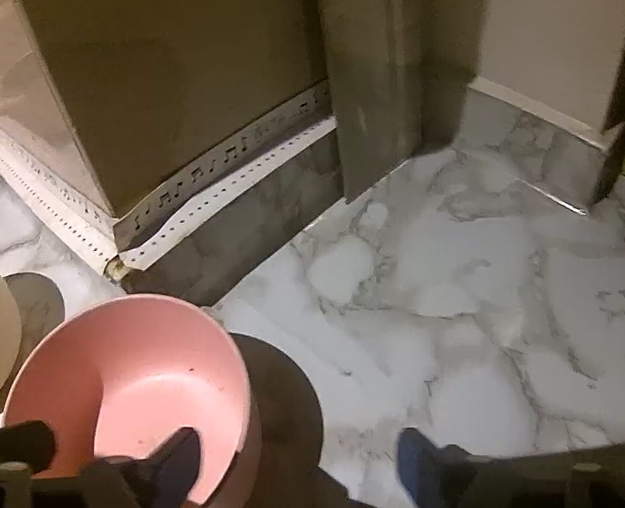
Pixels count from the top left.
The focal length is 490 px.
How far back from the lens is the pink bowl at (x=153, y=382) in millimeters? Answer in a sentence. From where the picture was taken, the pink bowl at (x=153, y=382) is about 214 millimetres away.
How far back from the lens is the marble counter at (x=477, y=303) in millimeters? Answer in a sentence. From where the picture was taken, the marble counter at (x=477, y=303) is about 260 millimetres away.
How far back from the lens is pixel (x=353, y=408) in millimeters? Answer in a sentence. From where the picture was taken, pixel (x=353, y=408) is about 226 millimetres away.
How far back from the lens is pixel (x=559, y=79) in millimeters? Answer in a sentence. From where the picture was taken, pixel (x=559, y=79) is about 269 millimetres away.
